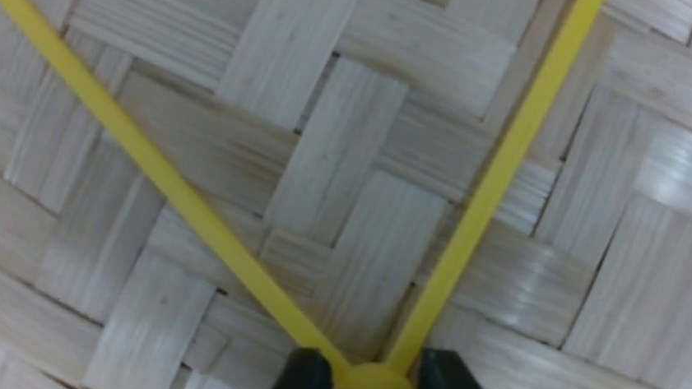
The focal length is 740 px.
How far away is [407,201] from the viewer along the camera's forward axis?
111 mm

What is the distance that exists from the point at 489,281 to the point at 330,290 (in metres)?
0.024

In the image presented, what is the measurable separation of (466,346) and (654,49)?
0.171 feet

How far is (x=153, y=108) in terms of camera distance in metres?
0.110

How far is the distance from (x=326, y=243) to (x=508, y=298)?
29 mm

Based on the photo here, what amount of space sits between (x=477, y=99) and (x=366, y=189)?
0.069ft

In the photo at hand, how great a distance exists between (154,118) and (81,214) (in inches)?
0.71

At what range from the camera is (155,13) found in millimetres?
110

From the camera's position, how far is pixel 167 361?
0.369 ft

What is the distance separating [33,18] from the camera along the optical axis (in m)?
0.111

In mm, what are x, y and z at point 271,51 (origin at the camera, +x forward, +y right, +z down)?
(110, -11, -21)

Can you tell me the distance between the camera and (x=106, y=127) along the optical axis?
11.0cm

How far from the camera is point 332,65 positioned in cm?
11.0

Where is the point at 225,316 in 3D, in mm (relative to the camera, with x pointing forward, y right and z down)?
(111, -18, 18)

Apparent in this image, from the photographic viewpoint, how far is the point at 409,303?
0.112 meters

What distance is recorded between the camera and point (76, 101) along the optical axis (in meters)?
0.110

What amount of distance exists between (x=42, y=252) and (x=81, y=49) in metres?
0.031

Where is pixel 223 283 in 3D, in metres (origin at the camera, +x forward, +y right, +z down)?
(0.110, -0.018, 0.013)
